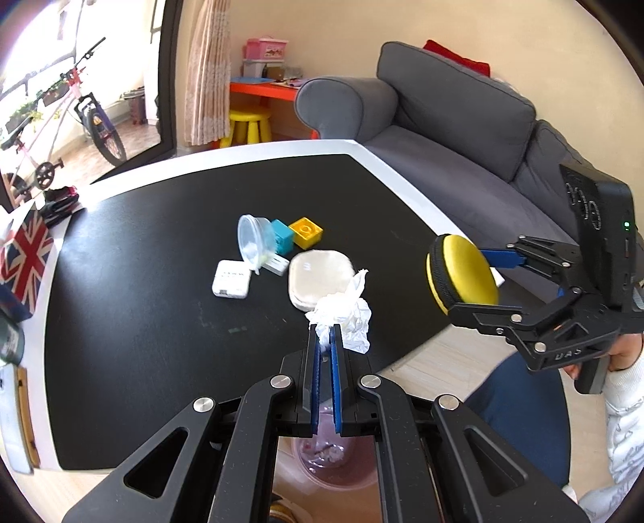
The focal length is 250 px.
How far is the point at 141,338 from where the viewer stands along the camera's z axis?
20.1cm

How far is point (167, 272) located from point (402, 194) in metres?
0.445

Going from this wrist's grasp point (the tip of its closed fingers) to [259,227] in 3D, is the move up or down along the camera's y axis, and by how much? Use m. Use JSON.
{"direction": "up", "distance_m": 0.082}

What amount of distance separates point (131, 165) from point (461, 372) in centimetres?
188.9

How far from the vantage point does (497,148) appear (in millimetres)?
821

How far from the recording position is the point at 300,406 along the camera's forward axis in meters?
0.072

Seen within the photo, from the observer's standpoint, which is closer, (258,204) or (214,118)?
(258,204)

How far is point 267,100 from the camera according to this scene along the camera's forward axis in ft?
4.467

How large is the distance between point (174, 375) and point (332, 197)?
1.178 feet

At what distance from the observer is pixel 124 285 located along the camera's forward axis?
23.1cm

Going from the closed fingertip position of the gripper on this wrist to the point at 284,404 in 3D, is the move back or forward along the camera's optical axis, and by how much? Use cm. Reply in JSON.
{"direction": "back", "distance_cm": 5.8}

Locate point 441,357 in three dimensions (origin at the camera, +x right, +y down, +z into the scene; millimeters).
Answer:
(399, 288, 751)

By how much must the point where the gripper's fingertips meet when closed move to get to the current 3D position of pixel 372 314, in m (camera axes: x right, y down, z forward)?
(0.055, 0.013, 0.149)

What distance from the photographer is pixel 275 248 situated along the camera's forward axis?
257 mm

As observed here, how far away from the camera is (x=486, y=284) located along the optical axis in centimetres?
16.2

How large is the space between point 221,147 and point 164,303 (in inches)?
55.31

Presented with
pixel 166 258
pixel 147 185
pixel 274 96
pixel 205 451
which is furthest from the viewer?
pixel 274 96

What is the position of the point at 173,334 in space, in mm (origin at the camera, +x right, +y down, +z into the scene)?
(-157, 63, 215)

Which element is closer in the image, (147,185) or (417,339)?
(417,339)

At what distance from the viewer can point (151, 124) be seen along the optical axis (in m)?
1.548

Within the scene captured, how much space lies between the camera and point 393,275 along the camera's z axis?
1.068 ft

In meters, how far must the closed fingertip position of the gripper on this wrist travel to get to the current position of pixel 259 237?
0.149

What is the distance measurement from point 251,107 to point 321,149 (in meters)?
1.097

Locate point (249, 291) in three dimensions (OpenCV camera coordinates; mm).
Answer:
(-85, 20, 268)

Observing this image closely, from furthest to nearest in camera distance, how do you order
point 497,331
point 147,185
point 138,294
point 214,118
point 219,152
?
point 214,118, point 219,152, point 147,185, point 138,294, point 497,331

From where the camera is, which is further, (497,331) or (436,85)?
(436,85)

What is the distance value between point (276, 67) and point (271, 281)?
1536 millimetres
